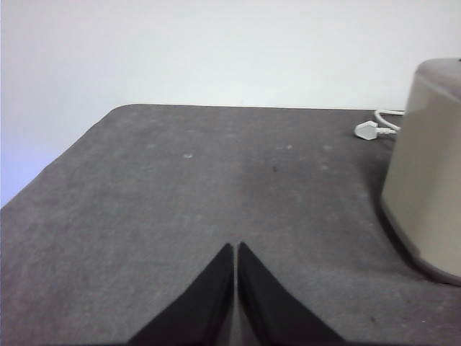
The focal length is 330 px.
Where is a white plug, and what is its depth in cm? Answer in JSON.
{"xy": [367, 130], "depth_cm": 60.0}
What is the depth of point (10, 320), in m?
0.280
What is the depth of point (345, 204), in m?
0.430
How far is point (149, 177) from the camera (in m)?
0.486
